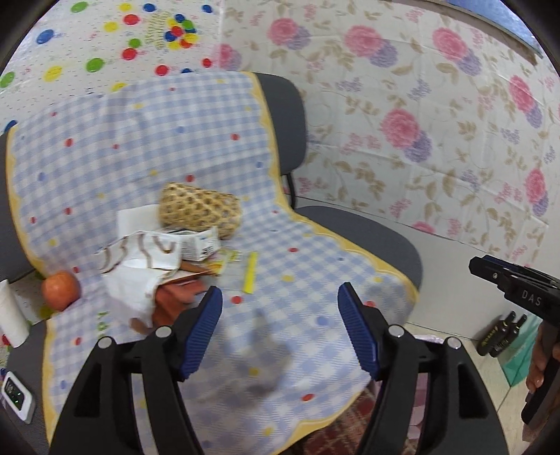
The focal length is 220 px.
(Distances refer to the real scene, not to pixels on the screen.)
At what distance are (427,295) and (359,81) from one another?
2.329ft

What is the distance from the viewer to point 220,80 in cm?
36.7

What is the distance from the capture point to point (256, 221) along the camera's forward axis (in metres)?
0.47

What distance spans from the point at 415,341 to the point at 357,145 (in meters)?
0.59

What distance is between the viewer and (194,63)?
501mm

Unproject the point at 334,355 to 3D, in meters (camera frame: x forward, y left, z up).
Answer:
(0.205, -0.061, -0.130)

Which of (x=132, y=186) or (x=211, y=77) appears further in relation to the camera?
(x=211, y=77)

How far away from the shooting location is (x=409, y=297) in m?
0.28

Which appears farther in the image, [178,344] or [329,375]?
[329,375]

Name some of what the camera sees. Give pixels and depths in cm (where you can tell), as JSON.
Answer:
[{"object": "white tube", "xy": [12, 315]}, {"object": "woven basket", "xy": [201, 210], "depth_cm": 33.5}, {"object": "checked tablecloth", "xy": [280, 350], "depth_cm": 20.5}, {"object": "yellow strip", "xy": [250, 271], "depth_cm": 31.9}, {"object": "small white carton", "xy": [198, 245], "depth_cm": 29.6}, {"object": "orange fruit", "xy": [61, 291]}]

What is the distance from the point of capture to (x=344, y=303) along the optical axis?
0.11 metres

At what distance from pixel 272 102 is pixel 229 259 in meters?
0.37

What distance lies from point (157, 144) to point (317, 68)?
48.5 centimetres

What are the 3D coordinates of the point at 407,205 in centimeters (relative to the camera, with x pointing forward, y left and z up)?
(54.4, -37.3, 8.8)

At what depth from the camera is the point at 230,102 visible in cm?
38.6

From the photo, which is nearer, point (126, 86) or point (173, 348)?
point (173, 348)

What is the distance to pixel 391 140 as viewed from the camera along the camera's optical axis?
1.592ft

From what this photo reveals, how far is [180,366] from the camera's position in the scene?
0.198ft
